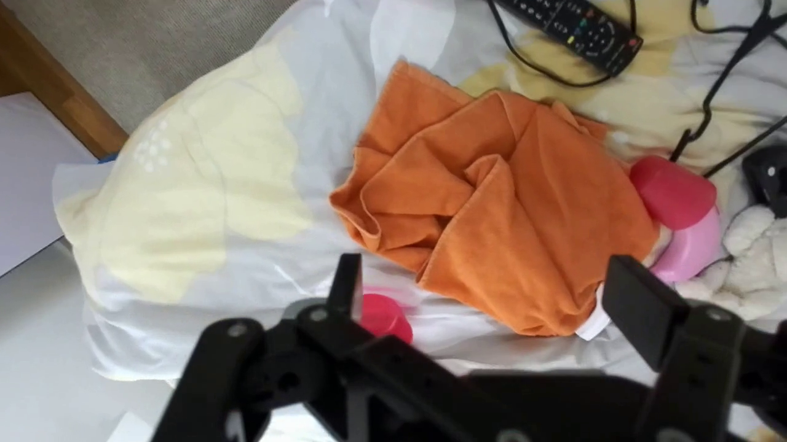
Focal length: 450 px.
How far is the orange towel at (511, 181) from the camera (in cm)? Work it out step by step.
Physical span ≈ 28.3 cm
Edges: (453, 298), (551, 102)
Apparent span = √((551 - 453)² + (298 - 102)²) = 219 px
Distance from the camera = focal length · physical span / apparent span = 450 · 28.3 / 219 = 58.2 cm
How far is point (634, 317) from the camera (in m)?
0.14
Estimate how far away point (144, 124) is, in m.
0.58
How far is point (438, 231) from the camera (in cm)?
58.7
